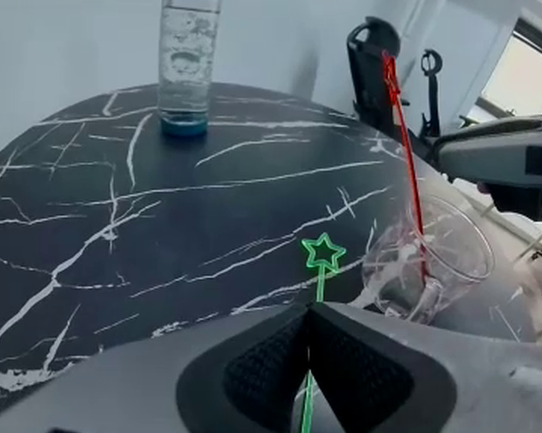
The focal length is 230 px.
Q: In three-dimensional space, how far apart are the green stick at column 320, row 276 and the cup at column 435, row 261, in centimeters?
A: About 10.0 centimeters.
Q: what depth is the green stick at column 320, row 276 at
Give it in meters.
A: Roughly 0.203 meters.
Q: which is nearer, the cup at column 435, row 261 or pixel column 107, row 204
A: The cup at column 435, row 261, I think.
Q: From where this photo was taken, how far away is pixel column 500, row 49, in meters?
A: 0.967 meters from the camera.
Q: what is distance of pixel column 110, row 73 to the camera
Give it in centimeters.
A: The camera is 41.4 centimeters from pixel column 110, row 73.
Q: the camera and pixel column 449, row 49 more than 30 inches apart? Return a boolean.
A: True
